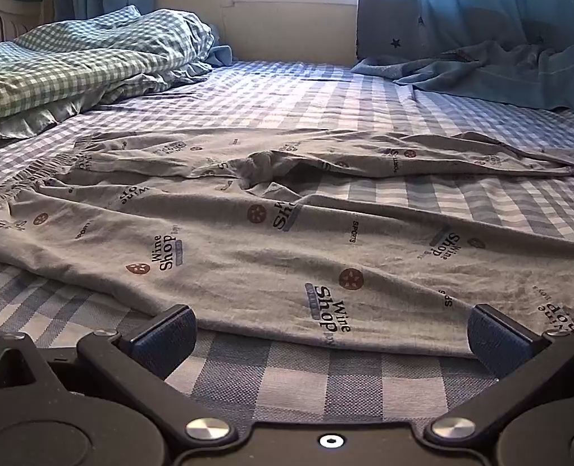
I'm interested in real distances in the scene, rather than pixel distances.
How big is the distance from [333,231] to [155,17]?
97.0cm

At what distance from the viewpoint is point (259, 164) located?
436 mm

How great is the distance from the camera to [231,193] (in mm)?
376

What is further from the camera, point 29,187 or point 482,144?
point 482,144

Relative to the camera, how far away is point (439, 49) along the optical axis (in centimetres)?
135.3

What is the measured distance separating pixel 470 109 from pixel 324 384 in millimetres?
856

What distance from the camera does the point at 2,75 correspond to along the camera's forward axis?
2.041 feet

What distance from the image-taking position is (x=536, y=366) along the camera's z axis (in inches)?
2.71

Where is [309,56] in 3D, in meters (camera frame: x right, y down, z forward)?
(0.075, -0.645, 1.449)

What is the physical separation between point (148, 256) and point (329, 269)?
13.2 cm

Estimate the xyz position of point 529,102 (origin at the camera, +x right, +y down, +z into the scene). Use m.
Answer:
(0.698, -0.374, 1.026)

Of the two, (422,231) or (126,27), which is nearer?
(422,231)

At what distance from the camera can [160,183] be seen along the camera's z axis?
0.41 meters

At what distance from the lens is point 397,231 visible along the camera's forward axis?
1.108 ft

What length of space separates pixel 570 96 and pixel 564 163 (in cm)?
71.4

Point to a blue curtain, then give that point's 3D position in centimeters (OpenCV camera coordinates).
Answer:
(496, 78), at (62.8, -46.5, 109.7)

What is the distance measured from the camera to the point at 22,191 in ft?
1.23

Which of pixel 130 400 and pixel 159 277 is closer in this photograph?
pixel 130 400
